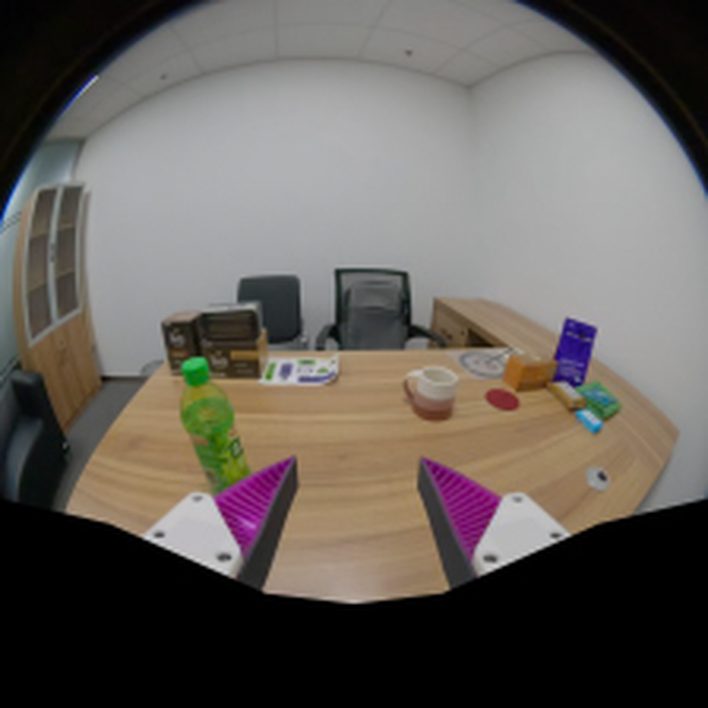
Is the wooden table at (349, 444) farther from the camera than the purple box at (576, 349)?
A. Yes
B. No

B. No

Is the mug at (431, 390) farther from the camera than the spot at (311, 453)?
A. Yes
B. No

A. Yes

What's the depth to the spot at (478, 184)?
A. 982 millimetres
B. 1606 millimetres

B. 1606 millimetres

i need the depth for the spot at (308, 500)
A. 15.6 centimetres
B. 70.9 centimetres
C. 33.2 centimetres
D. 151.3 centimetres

C. 33.2 centimetres

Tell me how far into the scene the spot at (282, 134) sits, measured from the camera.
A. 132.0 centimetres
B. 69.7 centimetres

A. 132.0 centimetres

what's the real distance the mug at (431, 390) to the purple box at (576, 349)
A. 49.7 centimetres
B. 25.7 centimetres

A. 49.7 centimetres

